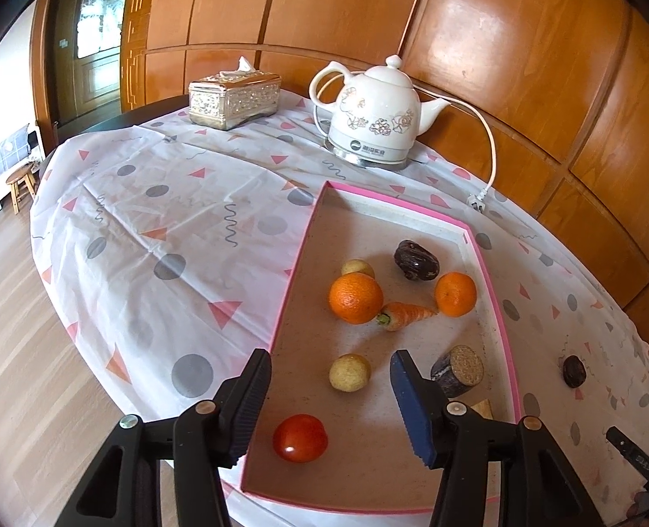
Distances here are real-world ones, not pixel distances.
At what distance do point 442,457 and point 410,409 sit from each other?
25 millimetres

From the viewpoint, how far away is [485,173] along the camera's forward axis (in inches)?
17.72

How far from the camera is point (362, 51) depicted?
1.448ft

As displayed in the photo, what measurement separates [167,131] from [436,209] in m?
0.497

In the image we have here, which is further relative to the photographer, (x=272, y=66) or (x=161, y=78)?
(x=161, y=78)

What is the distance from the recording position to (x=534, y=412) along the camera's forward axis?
172mm

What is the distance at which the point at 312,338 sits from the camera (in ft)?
0.620

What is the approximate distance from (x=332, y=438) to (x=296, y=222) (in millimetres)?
209

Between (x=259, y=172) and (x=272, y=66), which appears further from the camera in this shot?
(x=272, y=66)

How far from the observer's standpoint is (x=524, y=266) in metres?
0.331

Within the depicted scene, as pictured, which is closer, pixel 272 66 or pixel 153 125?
pixel 153 125

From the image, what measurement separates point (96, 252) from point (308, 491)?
275 millimetres

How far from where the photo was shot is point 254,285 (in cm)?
21.4

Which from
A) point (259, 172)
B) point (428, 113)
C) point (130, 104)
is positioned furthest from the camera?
point (130, 104)

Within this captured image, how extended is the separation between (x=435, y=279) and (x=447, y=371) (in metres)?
0.115

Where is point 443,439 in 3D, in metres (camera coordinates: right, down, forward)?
(0.034, 0.050, 0.061)

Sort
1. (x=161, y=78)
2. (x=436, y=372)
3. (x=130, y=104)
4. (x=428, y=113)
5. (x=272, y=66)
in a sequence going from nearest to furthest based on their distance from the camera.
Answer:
(x=436, y=372), (x=428, y=113), (x=272, y=66), (x=161, y=78), (x=130, y=104)

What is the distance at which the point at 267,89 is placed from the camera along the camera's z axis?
1.526 feet

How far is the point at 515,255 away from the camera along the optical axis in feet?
1.099

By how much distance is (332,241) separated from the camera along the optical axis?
0.265 meters

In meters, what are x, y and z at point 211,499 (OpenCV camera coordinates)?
(-0.025, 0.050, 0.038)

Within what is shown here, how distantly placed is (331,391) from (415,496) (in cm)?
9.5

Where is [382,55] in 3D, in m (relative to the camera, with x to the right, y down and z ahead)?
(0.115, -0.431, 0.426)
